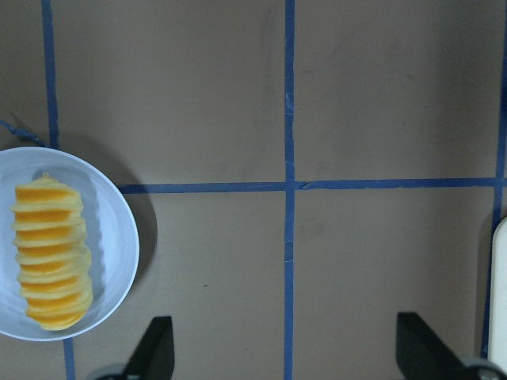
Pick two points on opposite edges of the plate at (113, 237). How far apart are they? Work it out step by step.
Physical span ~ 19.2 cm
Edge pixels: (69, 154), (69, 337)
Apparent span = 337 - 154 = 183 px
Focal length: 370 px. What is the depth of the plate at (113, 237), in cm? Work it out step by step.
Depth = focal length * physical span / apparent span = 370 * 19.2 / 183 = 38.8 cm
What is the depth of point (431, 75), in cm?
39.3
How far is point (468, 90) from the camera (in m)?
0.398
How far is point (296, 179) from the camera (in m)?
0.400
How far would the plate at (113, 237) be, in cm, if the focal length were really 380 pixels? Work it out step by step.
Depth = focal length * physical span / apparent span = 380 * 19.2 / 183 = 39.9 cm
